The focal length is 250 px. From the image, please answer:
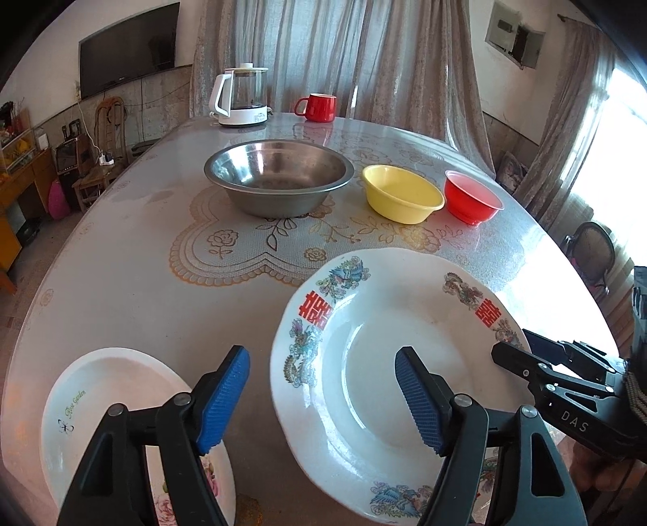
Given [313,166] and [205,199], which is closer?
[205,199]

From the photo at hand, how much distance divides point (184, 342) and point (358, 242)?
0.641 feet

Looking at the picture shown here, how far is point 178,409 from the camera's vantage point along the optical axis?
0.213ft

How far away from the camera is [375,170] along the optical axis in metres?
0.320

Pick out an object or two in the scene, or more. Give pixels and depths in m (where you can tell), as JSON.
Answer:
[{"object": "red bowl", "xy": [473, 198], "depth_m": 0.298}, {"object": "red mug", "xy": [317, 107], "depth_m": 0.587}, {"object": "steel bowl", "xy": [279, 178], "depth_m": 0.314}, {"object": "yellow bowl", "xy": [400, 194]}]

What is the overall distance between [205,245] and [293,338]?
15.3 cm

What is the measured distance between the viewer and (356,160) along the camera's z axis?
43.9 cm

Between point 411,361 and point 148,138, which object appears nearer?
point 411,361

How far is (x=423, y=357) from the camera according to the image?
0.577ft

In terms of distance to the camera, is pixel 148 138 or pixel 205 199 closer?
pixel 205 199

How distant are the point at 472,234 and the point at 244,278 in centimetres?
32.9

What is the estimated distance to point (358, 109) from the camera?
1504 mm

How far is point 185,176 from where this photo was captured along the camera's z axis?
32.4 centimetres

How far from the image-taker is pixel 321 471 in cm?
9.0

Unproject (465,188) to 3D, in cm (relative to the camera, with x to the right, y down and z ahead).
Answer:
(26.0, -17.1, 37.3)

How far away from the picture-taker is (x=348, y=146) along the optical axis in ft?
1.614

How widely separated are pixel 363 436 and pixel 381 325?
3.49 inches

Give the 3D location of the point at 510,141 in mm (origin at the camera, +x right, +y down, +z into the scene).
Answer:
(2055, -1538, 1769)
